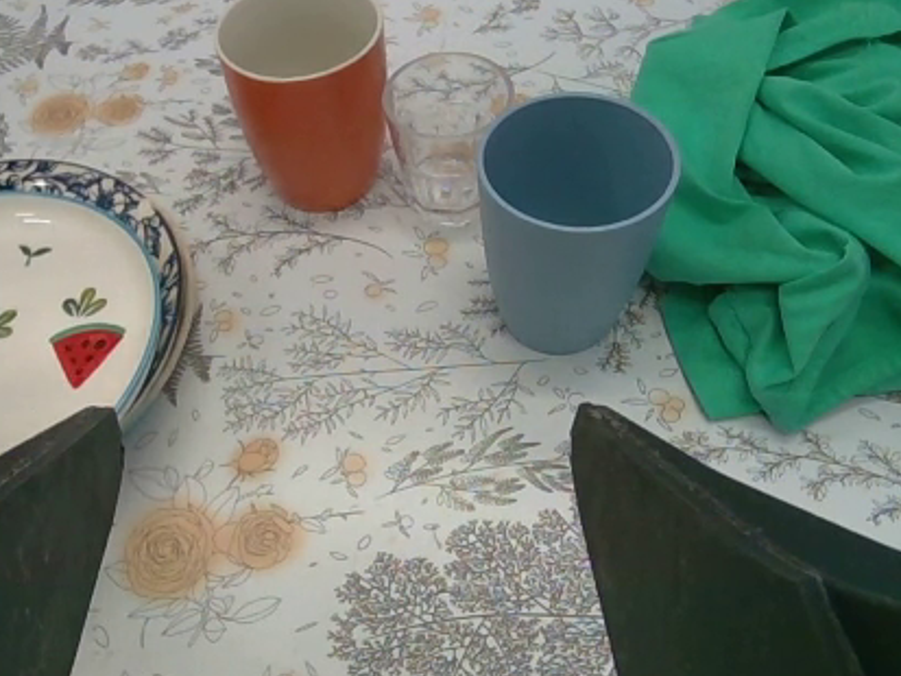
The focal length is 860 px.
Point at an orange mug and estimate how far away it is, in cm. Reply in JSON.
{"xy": [299, 40], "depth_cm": 44.6}
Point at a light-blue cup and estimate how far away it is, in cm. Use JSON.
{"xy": [577, 166], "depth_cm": 37.8}
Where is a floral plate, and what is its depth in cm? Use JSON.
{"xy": [68, 306], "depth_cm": 40.8}
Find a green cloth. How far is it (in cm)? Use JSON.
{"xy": [854, 247], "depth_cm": 33.1}
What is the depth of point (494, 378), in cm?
40.3
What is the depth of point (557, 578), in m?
0.346
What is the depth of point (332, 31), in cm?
44.0
